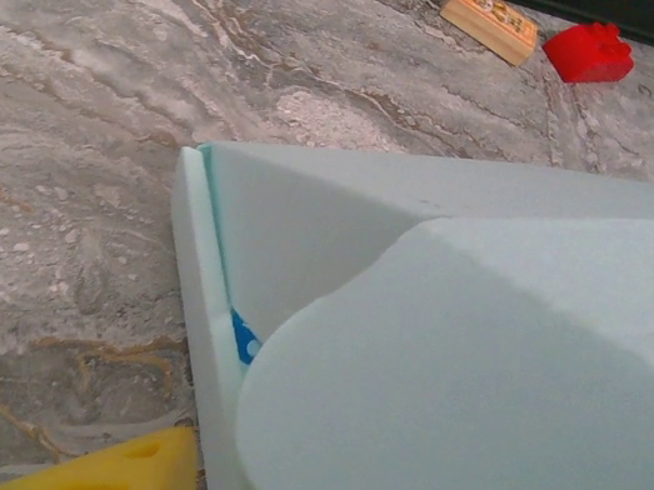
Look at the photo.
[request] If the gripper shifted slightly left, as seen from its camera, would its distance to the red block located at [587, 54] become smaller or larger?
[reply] larger
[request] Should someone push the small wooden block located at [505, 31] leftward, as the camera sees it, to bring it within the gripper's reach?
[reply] yes
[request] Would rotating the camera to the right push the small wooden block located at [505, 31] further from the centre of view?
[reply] no
